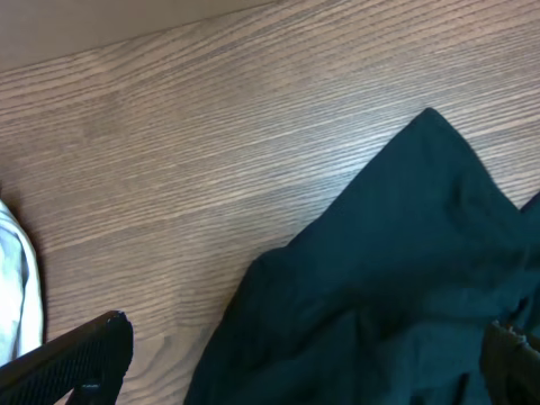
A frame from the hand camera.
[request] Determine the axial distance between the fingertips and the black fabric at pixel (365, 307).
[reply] 14.4 cm
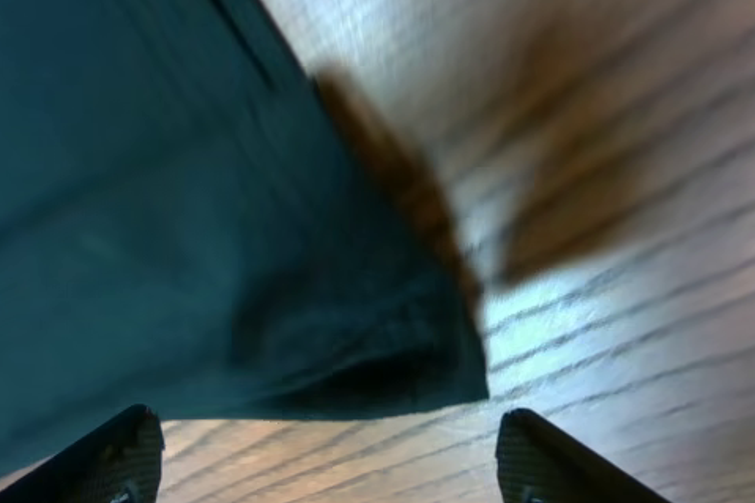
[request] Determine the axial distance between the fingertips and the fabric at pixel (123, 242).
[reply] 4.9 cm
